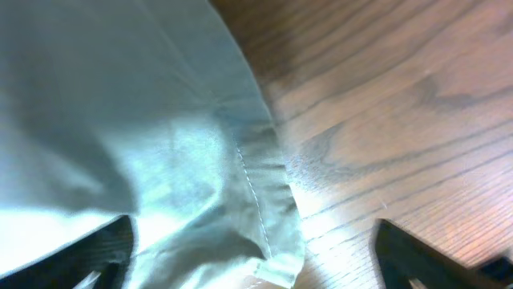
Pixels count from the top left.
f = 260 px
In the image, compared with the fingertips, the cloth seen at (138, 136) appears higher.
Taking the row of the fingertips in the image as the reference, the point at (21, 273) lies below it.
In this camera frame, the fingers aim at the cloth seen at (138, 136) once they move up.
